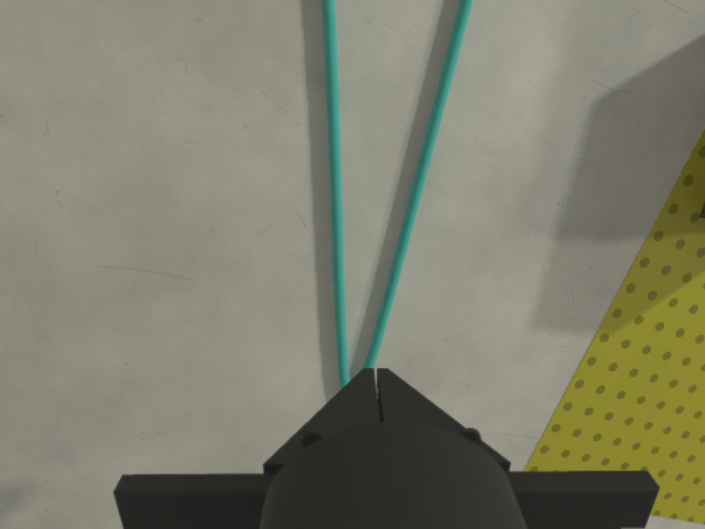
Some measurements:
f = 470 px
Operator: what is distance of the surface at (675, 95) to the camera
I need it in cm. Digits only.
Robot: 22.7
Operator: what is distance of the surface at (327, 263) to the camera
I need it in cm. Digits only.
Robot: 22.4
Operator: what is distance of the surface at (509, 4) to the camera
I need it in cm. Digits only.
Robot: 20.1
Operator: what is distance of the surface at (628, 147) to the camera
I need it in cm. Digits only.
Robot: 23.1
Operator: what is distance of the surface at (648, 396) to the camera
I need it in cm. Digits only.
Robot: 28.4
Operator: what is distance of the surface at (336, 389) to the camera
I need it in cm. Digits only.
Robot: 24.7
